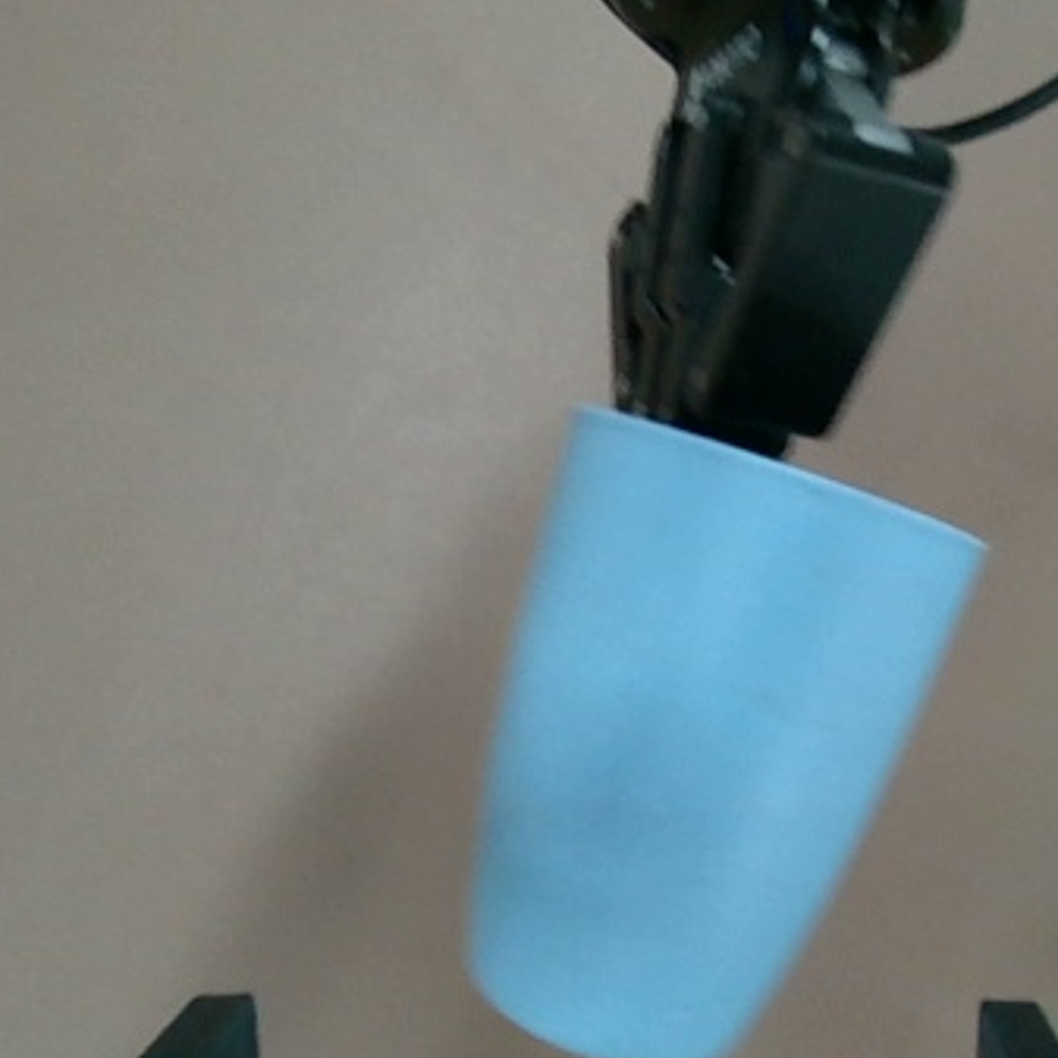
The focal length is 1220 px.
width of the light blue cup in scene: 7.1 cm
